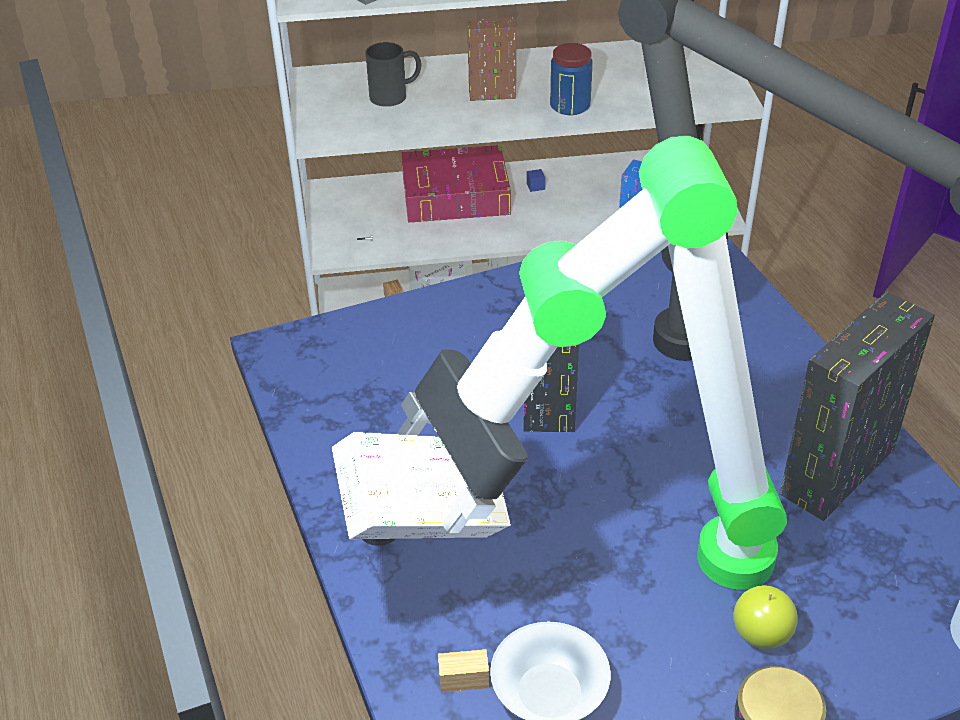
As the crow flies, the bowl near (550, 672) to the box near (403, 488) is 0.26 meters.
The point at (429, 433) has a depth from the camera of 1.53 meters.
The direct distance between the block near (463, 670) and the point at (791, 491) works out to 0.45 meters.
